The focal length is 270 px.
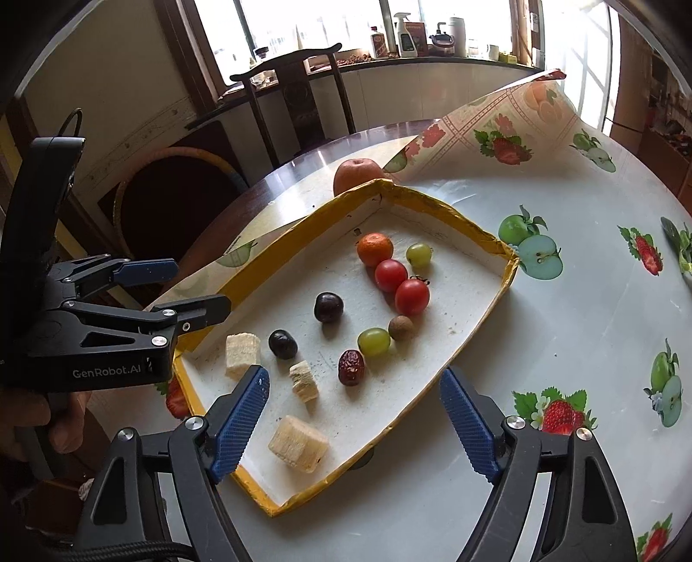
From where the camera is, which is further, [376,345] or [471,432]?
[376,345]

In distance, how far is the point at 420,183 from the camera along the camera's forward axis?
1.108 ft

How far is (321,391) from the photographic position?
20.9 cm

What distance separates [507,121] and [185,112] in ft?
3.841

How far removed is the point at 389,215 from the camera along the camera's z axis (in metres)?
0.307

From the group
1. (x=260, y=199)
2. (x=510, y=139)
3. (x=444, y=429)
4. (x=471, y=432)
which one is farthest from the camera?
(x=260, y=199)

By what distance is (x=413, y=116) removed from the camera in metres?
1.084

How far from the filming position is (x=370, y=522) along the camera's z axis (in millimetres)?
143

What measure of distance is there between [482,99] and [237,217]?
0.463 meters

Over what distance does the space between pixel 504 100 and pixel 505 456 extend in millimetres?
450

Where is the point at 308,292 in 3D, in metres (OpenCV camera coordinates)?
(-0.046, -0.005, 0.268)

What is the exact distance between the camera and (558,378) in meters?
0.174

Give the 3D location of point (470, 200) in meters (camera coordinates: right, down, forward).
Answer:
(0.149, -0.123, 0.299)

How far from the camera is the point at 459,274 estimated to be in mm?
250

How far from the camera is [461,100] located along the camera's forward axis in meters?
1.024

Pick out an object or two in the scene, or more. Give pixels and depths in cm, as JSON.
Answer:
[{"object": "apple", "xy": [357, 173], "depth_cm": 29.2}]

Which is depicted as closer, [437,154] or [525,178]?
[525,178]

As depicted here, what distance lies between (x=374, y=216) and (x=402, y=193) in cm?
4.8
